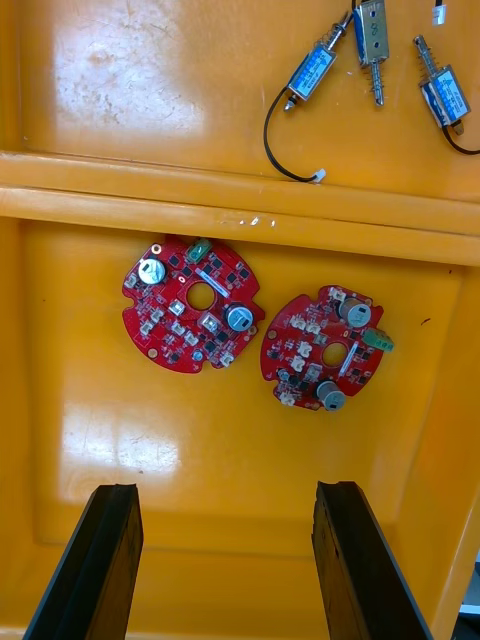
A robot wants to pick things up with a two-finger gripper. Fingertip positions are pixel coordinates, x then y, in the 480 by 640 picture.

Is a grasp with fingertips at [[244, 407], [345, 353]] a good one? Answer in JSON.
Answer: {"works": false, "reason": "slips"}

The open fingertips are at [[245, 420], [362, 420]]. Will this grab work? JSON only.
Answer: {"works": false, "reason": "misses"}

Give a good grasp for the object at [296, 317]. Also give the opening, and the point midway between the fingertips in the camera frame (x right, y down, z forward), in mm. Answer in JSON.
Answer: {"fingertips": [[249, 343], [359, 392]], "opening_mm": 90, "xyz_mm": [54, 42, 281]}

